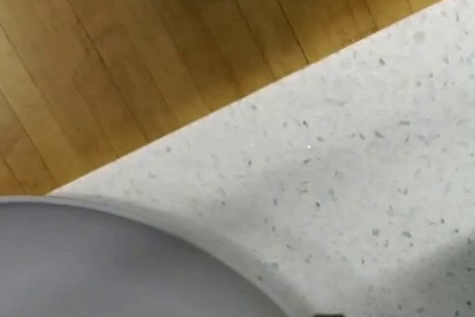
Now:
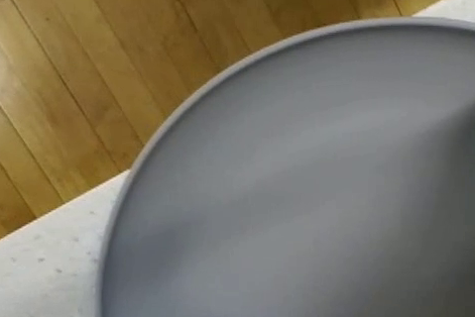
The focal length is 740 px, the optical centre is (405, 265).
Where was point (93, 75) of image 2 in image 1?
[3, 106]
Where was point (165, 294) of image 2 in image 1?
out of view
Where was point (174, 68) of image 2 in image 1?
[84, 102]
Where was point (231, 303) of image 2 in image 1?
out of view
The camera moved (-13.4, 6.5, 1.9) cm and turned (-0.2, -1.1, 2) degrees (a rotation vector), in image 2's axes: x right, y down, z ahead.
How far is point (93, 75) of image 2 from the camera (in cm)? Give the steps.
Same point in image 1: (3, 106)
Lens distortion: small
With the camera's turn undone = (3, 106) rotated by (0.2, 1.1, -2) degrees = (16, 119)
Parallax in x = 16 - 93 = -77 px
Pixels from centre = 16 - 405 = -389 px
Depth = (focal length * move right - pixels from centre * move ahead) / parallax = (740 * (-13.4) - (-389) * 1.9) / (-77) = (-9916 - (-739.1)) / (-77) = -9176.9 / (-77) = 119.2 cm
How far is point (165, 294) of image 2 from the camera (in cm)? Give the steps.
Same point in image 1: out of view, so can't triangulate
Depth: about 31.9 cm
